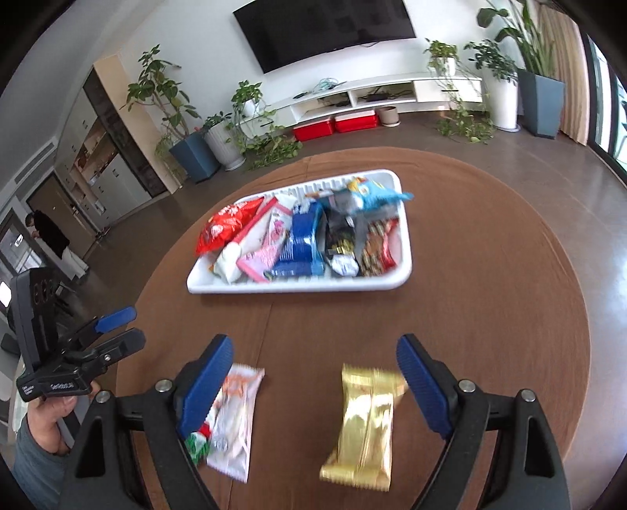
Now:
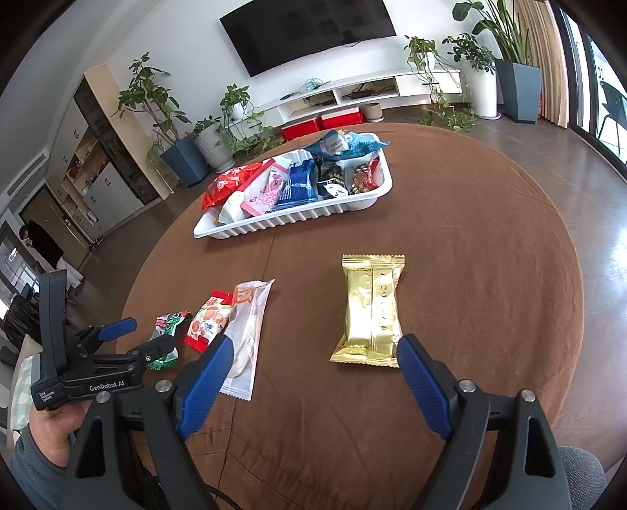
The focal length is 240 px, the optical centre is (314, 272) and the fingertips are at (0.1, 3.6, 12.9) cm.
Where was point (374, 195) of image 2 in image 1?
[387, 282]
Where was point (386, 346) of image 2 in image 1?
[374, 468]
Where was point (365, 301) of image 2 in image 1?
[361, 422]
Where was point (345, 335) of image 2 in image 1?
[337, 450]
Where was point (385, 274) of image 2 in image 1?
[385, 395]
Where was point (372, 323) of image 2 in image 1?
[365, 445]
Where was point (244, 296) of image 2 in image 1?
[234, 387]
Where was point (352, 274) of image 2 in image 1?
[351, 392]
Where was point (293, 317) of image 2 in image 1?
[287, 415]
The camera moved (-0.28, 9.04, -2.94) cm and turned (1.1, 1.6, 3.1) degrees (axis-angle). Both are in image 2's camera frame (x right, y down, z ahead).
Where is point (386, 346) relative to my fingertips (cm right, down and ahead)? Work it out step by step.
Match in image 1: (374, 468)
Lens distortion: too large to triangulate
Depth ≈ 15.2 cm
Right of the camera ≈ 4.9 cm
Down from the camera ≈ 5.0 cm
Offset = (right, down, depth) - fingertips = (4.9, 5.0, 15.2) - (0.1, 3.6, 12.9) = (4.8, 1.4, 2.3) cm
Between the fingers? no
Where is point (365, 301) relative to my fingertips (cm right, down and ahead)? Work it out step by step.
Match in image 1: (361, 422)
Lens distortion: too large to triangulate
Depth ≈ 17.2 cm
Right of the camera = (x - centre x) · depth / focal length = (365 - 314) · 17.2 / 240 = 3.7 cm
Down from the camera = (y - centre y) · depth / focal length = (301 - 272) · 17.2 / 240 = 2.1 cm
Offset = (right, down, depth) - fingertips = (3.7, 2.1, 17.2) - (0.1, 3.6, 12.9) = (3.6, -1.5, 4.3) cm
Between the fingers? no
